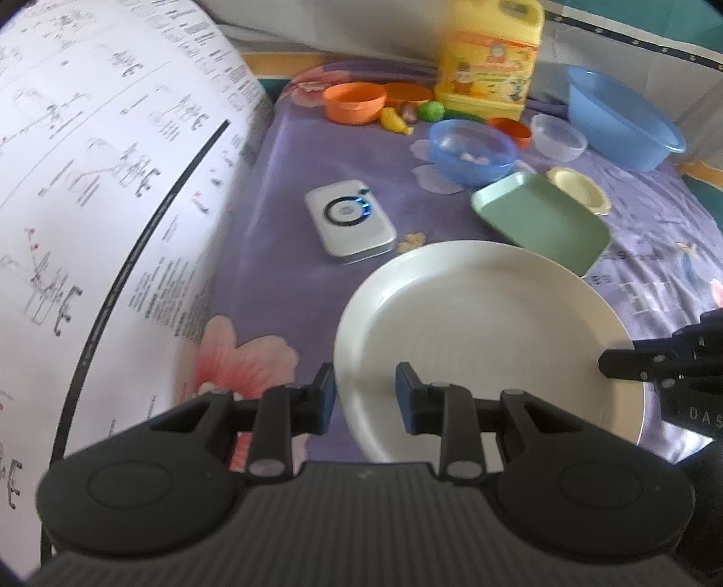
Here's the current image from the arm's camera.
I want to know how far the purple cloth at <280, 280> is from the camera. In centimeters, please. Answer: It's about 27.7 cm away.
Where along the depth axis is the white plate at <488, 329>, counting from the camera? In centimeters, please. Answer: Roughly 19.1 cm from the viewpoint.
If you measured straight from the purple cloth at <280, 280> to pixel <224, 131> with a ruler, what would you get? In centimeters, please. Answer: Close to 26.6 cm.
I'd like the distance from the camera to pixel <605, 267>. In centimeters, please. Answer: Looks like 28.9 cm.
Which has the larger distance to the camera, pixel <224, 131> or pixel <109, 280>? Answer: Pixel <224, 131>, it's more distant.
